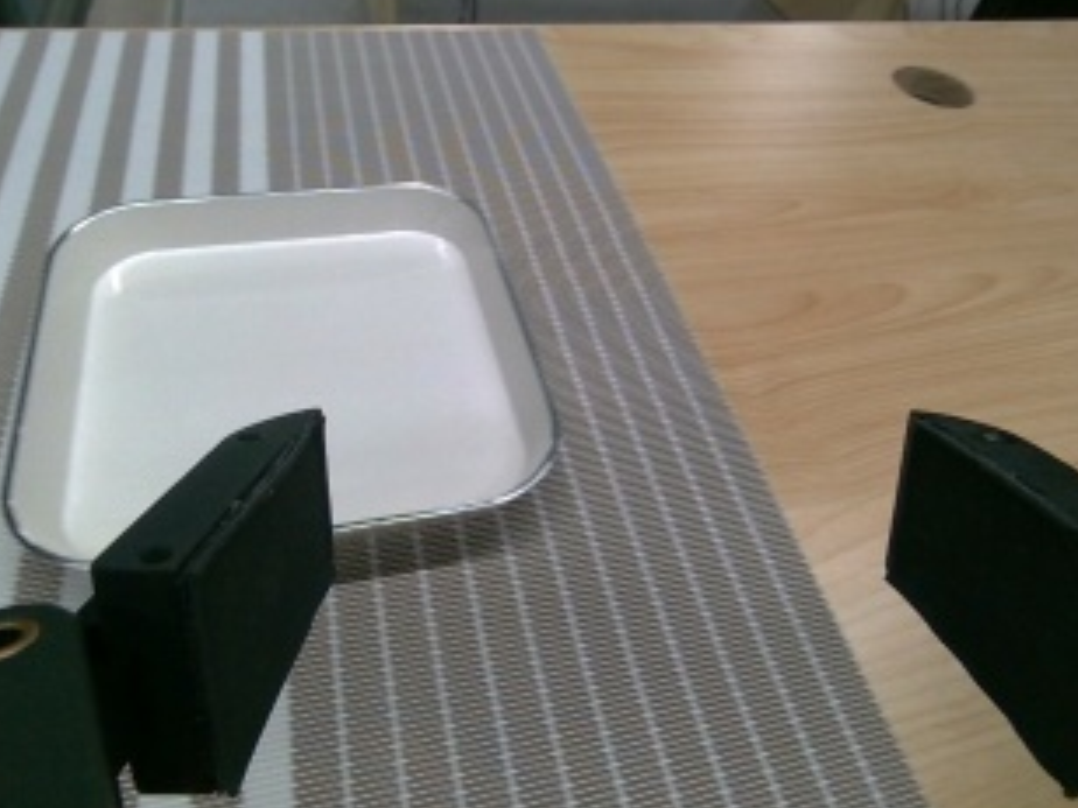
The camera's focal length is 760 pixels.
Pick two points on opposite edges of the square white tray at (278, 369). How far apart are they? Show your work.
Physical size ≈ 14.9 cm
Opposite edges: (24, 393), (524, 329)
Size in pixels = √((524 − 24)² + (393 − 329)²) = 504 px
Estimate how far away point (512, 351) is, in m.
0.255
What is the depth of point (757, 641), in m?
0.212
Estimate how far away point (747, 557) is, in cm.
22.9
